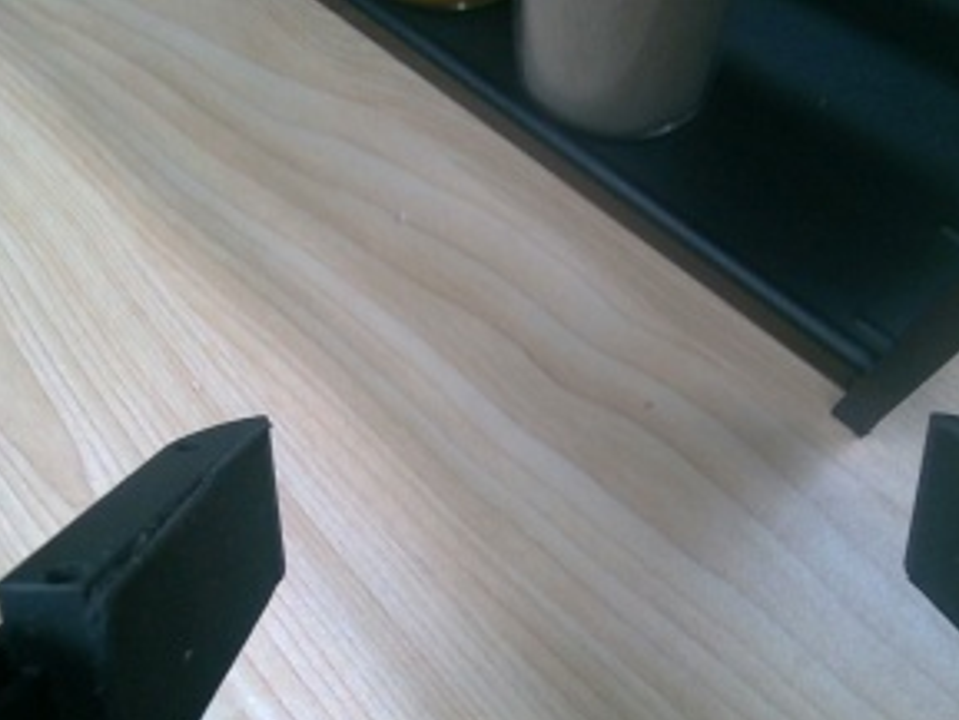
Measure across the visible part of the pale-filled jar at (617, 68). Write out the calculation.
Actual size ≈ 5.9 cm
Edges: (519, 68), (711, 68)
Size in the image = 711 - 519 = 192 px
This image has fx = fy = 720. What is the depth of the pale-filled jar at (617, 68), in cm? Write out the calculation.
Distance = focal length × actual size / size in the image = 720 × 5.9 / 192 = 22.1 cm
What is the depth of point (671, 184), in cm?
21.3
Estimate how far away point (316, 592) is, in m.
0.174
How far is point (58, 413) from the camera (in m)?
0.196
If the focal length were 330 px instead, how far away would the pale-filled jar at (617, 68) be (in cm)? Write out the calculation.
Distance = focal length × actual size / size in the image = 330 × 5.9 / 192 = 10.1 cm
